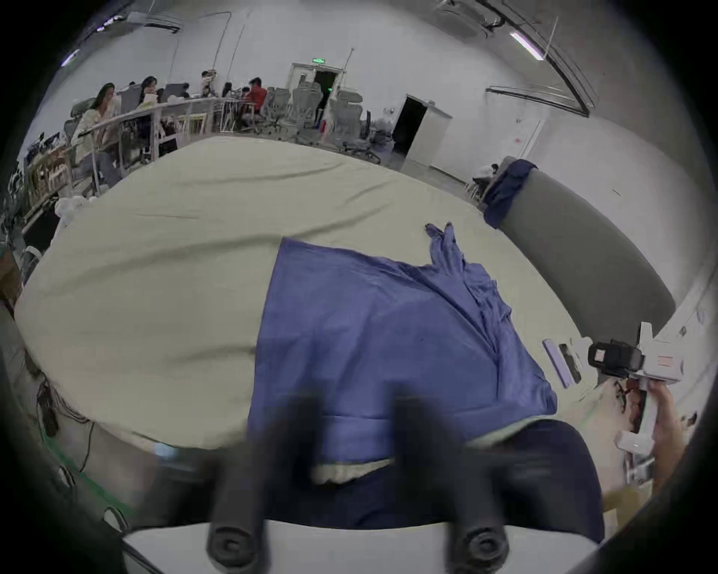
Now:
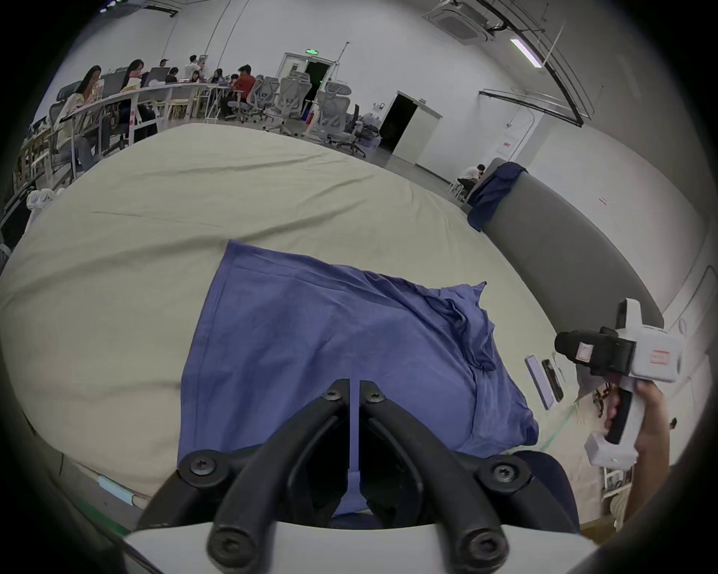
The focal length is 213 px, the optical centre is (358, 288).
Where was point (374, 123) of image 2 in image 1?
[386, 128]
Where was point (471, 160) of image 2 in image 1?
[484, 159]
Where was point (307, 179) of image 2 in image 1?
[336, 186]
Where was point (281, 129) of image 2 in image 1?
[297, 139]
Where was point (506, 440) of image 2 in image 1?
[528, 406]
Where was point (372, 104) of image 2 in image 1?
[383, 109]
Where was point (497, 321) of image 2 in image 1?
[513, 306]
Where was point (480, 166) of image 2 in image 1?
[494, 165]
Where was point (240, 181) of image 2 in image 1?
[279, 189]
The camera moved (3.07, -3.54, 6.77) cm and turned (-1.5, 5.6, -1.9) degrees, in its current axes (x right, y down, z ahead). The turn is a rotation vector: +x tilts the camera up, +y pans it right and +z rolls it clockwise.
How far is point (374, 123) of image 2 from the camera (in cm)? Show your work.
Same point in image 1: (386, 128)
Lens distortion: too large to triangulate
Depth: about 510.4 cm
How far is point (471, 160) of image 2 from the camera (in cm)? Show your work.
Same point in image 1: (484, 159)
Lens distortion: too large to triangulate
Depth: about 641.5 cm
